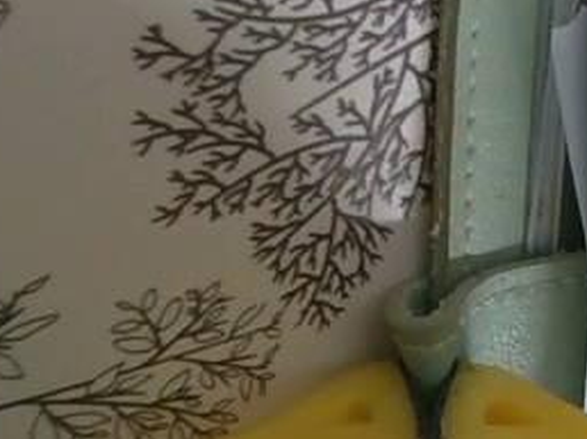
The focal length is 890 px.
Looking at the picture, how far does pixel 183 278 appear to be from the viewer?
0.275 ft

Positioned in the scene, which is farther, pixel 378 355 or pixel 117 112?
pixel 378 355

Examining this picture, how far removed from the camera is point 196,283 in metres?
0.08

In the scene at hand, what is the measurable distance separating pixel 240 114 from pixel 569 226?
0.132ft

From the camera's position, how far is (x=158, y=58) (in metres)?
0.07

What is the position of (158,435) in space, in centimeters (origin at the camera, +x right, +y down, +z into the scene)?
(-1.2, 2.0, 8.9)

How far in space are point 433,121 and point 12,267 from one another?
0.04m

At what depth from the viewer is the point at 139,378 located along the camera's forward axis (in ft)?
0.28

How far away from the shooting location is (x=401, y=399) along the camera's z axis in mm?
85

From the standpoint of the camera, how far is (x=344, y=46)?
0.08 metres

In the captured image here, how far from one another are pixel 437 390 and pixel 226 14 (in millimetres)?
42

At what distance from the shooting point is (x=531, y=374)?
0.10 meters

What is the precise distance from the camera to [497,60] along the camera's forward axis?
0.09 meters

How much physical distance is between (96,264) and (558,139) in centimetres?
4.8

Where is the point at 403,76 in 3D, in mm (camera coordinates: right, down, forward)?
(11, -14, 87)

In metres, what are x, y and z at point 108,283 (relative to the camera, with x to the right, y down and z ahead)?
(-0.016, 0.005, 0.081)

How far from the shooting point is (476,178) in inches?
3.58
